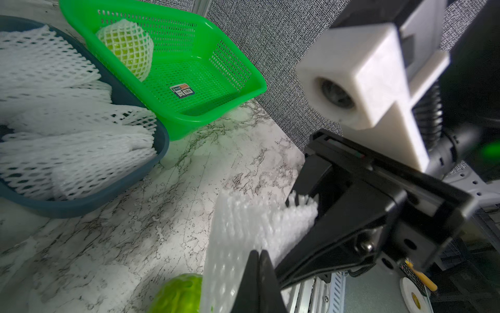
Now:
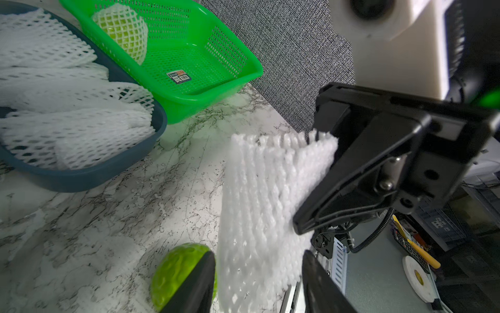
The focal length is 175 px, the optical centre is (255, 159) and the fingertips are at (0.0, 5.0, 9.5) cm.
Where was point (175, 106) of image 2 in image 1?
[177, 126]
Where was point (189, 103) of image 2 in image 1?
[191, 124]
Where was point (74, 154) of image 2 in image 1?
[72, 180]
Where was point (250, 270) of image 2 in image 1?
out of view
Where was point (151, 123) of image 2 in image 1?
[153, 145]
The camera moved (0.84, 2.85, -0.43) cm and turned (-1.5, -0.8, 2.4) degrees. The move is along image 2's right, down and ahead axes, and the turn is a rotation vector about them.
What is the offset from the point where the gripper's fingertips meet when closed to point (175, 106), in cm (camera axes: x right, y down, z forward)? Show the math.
Match in image 1: (177, 126)
Lens distortion: small, but non-square pixels can throw off triangulation
Estimated depth ≈ 27.8 cm
Right of the camera ≈ -12.8 cm
Down from the camera ≈ -8.0 cm
Offset = (right, down, depth) − fingertips = (-12.8, -8.0, 27.8) − (0.0, 5.0, 9.5) = (-12.8, -13.0, 18.3) cm
Would closing now pinch that exact spot? no
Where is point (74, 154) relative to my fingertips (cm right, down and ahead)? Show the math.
Match in image 1: (72, 180)
Lens distortion: small
With the camera's turn undone = (72, 180) rotated by (1.5, 0.8, -2.4) degrees = (79, 183)
Parallax in y = 183 − 154 = 29 px
Pixels from centre = 183 − 159 = 24 px
Depth = (focal length × move down − pixels from centre × move ahead) / parallax = (175 × 2.85 − 24 × (-0.43)) / 29 = (498.75 − (-10.32)) / 29 = 509.07 / 29 = 17.6 cm
Right of the camera = (x − centre x) × depth / focal length = (74 − 255) × 17.6 / 175 = -18.2 cm
Down from the camera = (y − centre y) × depth / focal length = (154 − 159) × 17.6 / 175 = -0.5 cm
Offset = (right, down, depth) − fingertips = (-18.2, -0.5, 17.6) − (0.0, 5.0, 9.5) = (-18.2, -5.5, 8.1) cm
Would closing now pinch that exact spot? no
